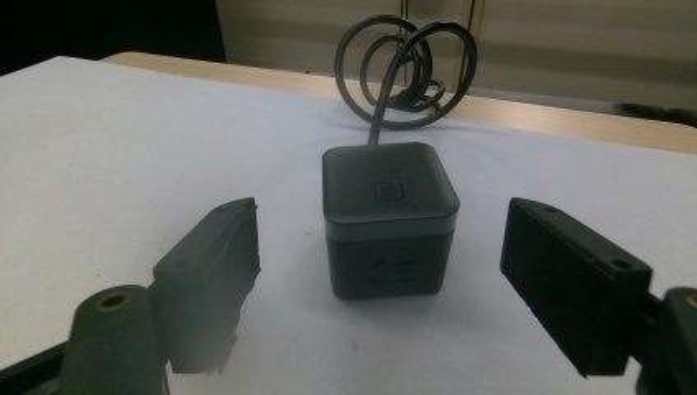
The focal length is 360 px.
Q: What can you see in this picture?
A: Power strip cube, cord, gripper fingers, white tabletop
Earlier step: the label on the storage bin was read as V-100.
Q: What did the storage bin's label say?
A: It said V-100
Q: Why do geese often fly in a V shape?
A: Flying in a V helps geese save energy by using the lift from the bird ahead.
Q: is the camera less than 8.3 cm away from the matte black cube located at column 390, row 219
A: No.
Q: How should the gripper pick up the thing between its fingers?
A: Grip opposite sides, keeping the cord free
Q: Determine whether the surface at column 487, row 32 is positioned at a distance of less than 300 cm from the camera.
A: Yes.
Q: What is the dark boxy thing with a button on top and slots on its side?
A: It looks like a cube-shaped power strip with outlet slots.
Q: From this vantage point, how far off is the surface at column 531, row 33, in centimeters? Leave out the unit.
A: 121.3
